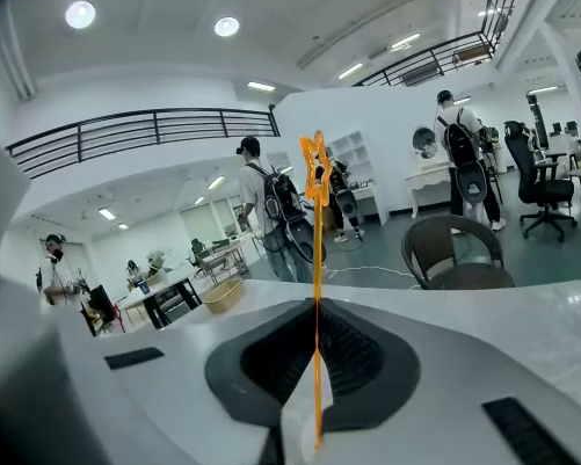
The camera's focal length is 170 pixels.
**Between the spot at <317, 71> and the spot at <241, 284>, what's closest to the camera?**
spot at <241, 284>

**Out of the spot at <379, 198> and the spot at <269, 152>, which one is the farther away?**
spot at <269, 152>

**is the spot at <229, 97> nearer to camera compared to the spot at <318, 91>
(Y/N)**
N

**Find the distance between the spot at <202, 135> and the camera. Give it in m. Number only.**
3.26

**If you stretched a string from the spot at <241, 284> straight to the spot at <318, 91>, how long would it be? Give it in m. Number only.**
4.13

